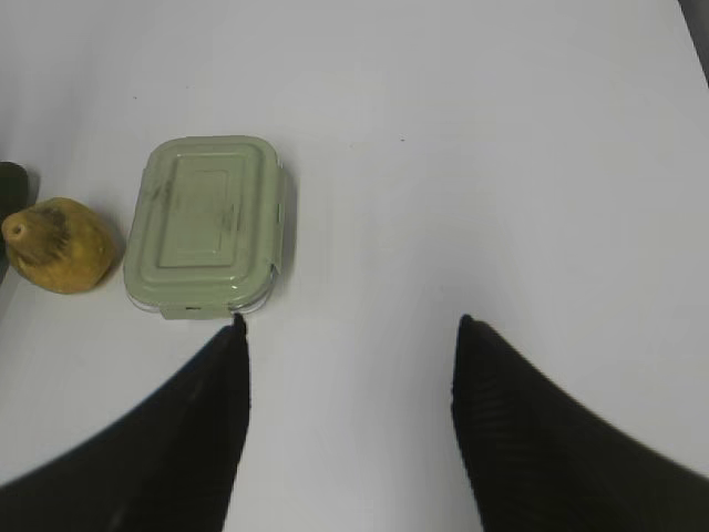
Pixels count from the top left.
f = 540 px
Q1. If I draw an arrow from the pear to the gripper, does it point left or right?
Options: left | right
A1. right

Q2. To remove the pear from the shot by discarding one half, right or left, which half goes?
Options: right | left
A2. left

